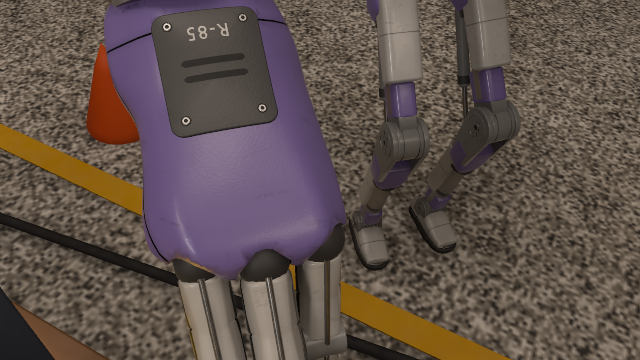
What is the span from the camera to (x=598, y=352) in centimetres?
123.9

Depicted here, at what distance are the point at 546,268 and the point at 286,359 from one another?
139.0 cm

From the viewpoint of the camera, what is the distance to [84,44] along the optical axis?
2.078 metres

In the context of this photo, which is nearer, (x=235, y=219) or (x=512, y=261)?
(x=235, y=219)

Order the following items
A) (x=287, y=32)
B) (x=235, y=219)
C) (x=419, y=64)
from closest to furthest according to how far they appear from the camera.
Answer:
(x=235, y=219), (x=287, y=32), (x=419, y=64)

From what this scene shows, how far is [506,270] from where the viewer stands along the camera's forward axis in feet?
4.569

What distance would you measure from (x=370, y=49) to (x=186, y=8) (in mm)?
2022

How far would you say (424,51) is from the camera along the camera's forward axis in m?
2.121

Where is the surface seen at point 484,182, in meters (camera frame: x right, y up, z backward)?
(0.509, -0.008, -1.617)

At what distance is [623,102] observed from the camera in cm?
192.4

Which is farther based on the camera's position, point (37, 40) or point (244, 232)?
point (37, 40)

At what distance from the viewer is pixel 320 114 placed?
5.975ft

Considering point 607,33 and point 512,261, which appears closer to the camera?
point 512,261

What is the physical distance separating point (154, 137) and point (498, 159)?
5.419ft

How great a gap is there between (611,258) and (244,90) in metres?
1.527

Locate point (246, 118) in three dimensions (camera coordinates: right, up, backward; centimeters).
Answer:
(-2.3, 2.0, -16.6)

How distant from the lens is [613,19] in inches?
92.61

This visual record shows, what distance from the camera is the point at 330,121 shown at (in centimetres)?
179.7

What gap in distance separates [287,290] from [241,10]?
93 millimetres

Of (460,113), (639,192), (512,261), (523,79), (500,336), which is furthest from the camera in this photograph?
(523,79)

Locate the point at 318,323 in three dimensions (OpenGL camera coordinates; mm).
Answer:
(-1, -51, -187)

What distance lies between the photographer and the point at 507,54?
40.57 inches

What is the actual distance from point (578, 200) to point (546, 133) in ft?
1.005
